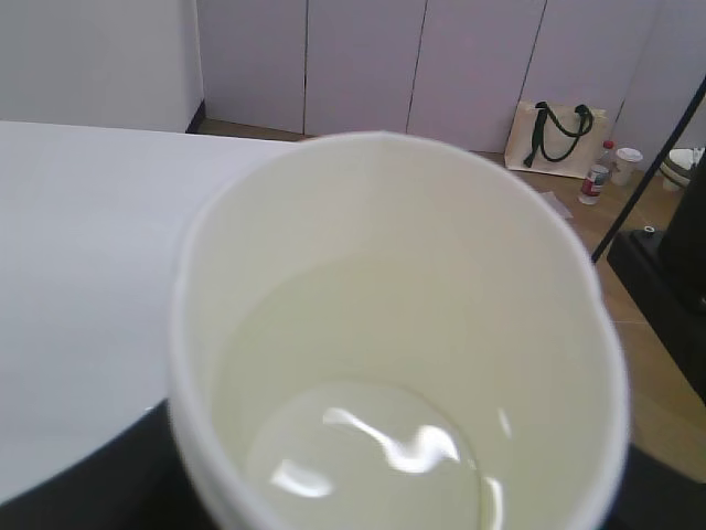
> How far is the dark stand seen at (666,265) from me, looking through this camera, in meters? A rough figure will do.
~0.31 meters
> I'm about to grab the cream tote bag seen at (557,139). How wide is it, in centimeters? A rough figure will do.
~36 centimeters
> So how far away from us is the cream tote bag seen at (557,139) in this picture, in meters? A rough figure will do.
~2.15 meters
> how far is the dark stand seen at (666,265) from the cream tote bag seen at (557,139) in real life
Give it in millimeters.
~1991 millimeters
